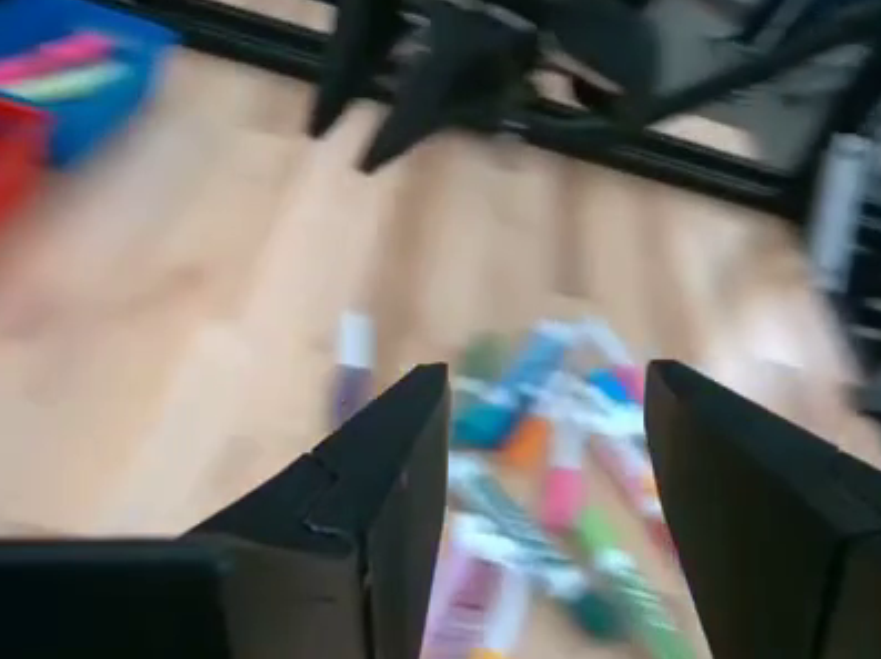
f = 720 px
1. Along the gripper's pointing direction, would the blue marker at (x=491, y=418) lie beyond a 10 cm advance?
Yes
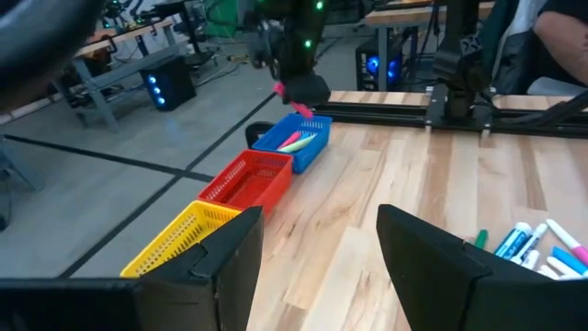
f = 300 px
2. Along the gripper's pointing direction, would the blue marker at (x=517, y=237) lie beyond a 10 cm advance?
Yes
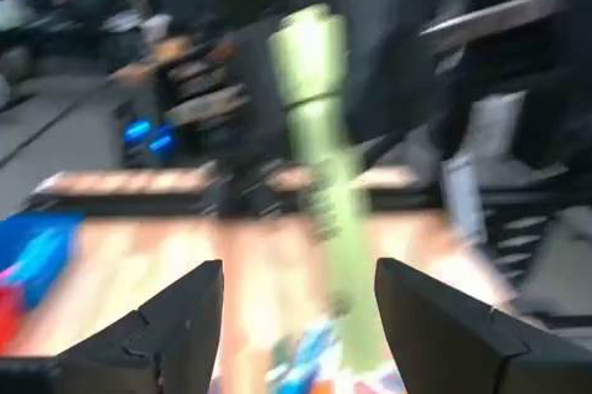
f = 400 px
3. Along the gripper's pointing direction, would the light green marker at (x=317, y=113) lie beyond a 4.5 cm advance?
No
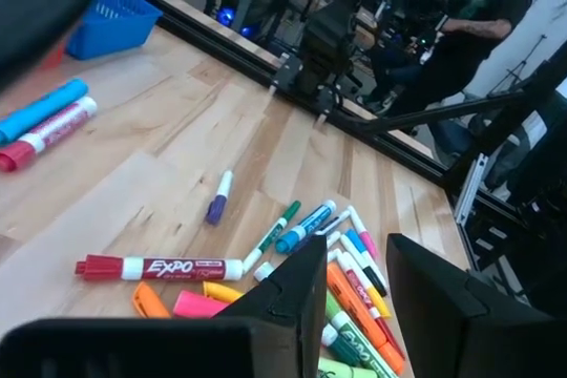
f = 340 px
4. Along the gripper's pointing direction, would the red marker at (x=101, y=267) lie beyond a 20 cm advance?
No
